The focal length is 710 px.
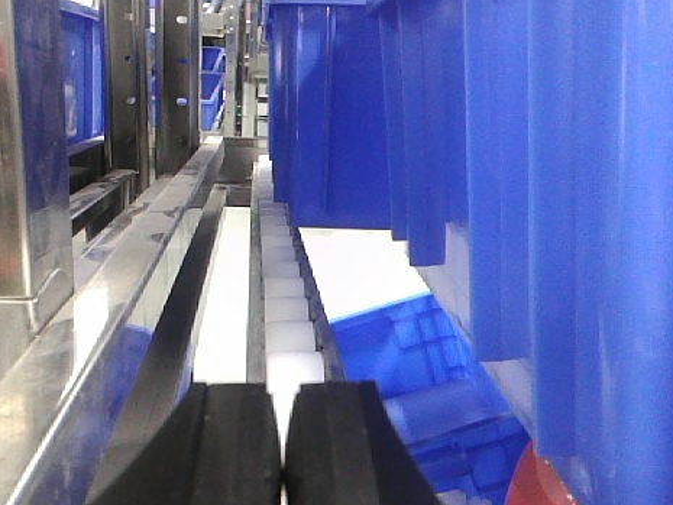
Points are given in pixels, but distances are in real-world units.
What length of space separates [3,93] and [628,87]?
0.550ft

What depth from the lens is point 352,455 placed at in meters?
0.09

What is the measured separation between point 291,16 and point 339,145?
0.10 meters

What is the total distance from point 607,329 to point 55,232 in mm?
178

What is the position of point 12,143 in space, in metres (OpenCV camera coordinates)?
(-0.099, -0.033, 0.210)

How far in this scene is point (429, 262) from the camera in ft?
1.26

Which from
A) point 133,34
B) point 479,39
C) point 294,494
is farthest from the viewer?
point 133,34

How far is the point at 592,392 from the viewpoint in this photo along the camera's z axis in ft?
0.66

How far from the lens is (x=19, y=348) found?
0.23 metres

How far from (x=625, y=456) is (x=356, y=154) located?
1.233 feet

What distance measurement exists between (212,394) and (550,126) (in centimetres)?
13.7

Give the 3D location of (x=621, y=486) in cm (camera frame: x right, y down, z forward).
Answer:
(7.2, 5.9, 19.4)

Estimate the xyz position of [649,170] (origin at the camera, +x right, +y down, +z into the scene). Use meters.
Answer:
(0.072, -0.019, 0.174)

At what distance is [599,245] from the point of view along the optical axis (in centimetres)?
18.9

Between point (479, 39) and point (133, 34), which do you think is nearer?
point (479, 39)

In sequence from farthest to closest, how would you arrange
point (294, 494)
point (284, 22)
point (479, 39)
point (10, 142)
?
1. point (284, 22)
2. point (479, 39)
3. point (10, 142)
4. point (294, 494)

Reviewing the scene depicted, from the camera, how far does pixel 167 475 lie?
86 millimetres

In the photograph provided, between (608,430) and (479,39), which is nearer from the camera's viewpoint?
(608,430)

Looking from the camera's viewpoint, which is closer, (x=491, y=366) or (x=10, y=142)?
(x=10, y=142)

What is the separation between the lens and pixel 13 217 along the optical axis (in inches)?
8.62

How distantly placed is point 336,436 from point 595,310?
0.12 metres

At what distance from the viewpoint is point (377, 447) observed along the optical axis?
0.10 metres

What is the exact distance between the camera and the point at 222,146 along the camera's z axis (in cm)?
98.9
